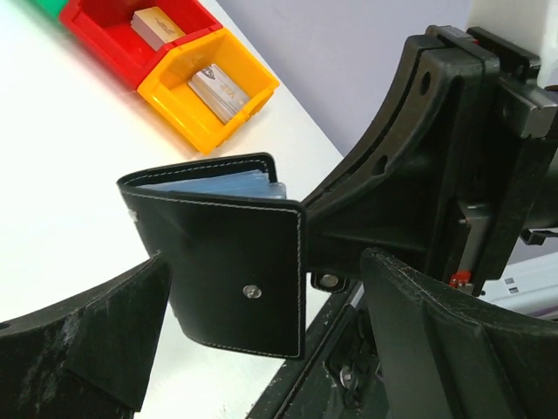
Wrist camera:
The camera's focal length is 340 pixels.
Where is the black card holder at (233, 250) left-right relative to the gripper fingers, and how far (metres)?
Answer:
Left: 0.014 meters.
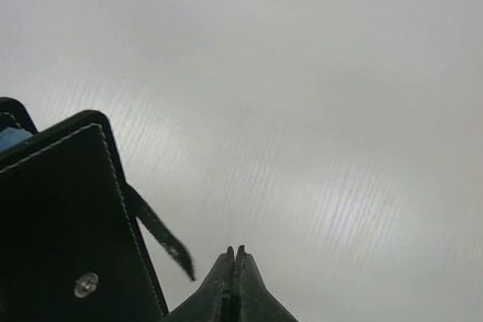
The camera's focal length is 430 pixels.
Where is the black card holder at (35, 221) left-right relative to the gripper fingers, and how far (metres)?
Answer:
Left: 0.051 meters.
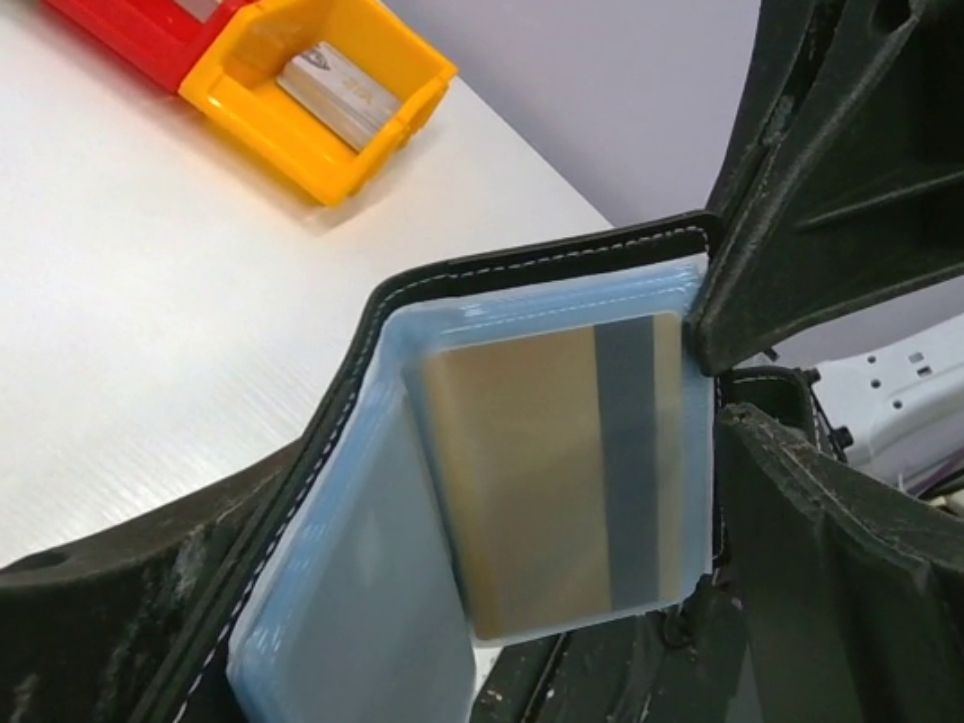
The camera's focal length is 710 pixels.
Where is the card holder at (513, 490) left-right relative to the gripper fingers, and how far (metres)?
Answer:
Left: 0.008 meters.
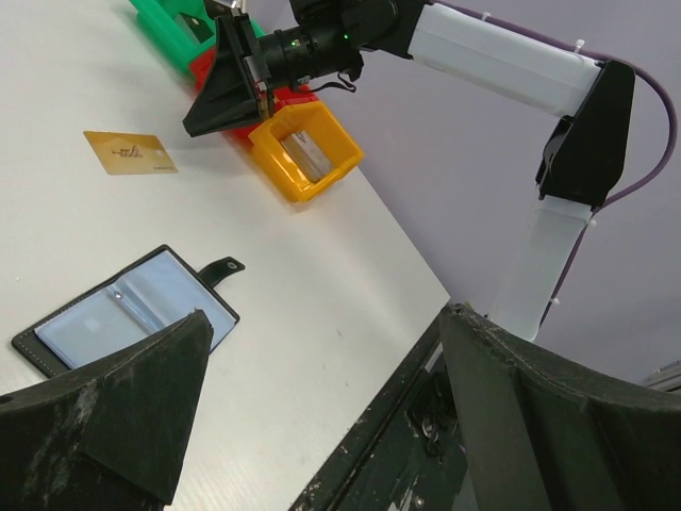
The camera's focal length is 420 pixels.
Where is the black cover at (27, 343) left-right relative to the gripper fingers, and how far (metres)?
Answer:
Left: 0.201 meters.
